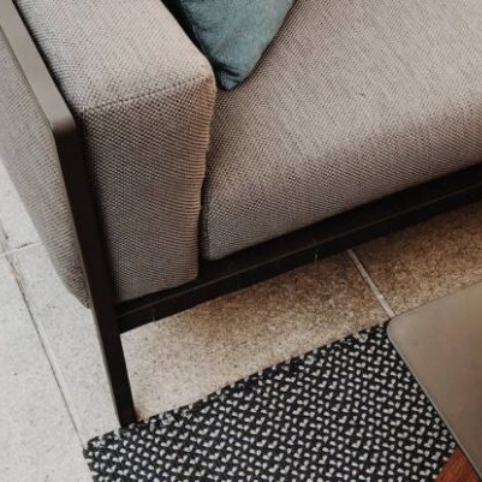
Q: Estimate how far from the lens the grey stone floor tile at (x=197, y=337) is.
[1] 3.2 m
[2] 2.1 m
[3] 4.9 m
A: 2
Q: Length of the grey stone floor tile at (x=197, y=337)?
[1] 1.1 m
[2] 0.1 m
[3] 0.2 m
[4] 0.5 m
A: 4
